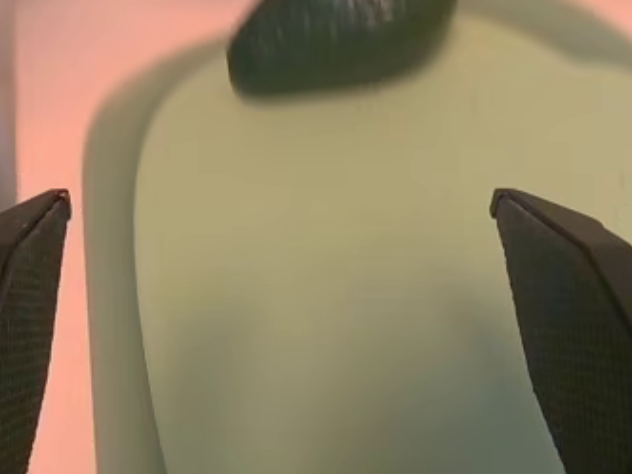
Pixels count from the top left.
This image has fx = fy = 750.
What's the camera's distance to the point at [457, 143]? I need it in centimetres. The depth is 27.5 centimetres.
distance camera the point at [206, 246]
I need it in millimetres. Around 255 millimetres.
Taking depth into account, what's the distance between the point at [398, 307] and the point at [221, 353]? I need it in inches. roughly 2.1 inches
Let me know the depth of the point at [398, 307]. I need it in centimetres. That's 23.0 centimetres.
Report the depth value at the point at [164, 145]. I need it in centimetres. I'd say 29.4 centimetres.
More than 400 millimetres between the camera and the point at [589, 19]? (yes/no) no
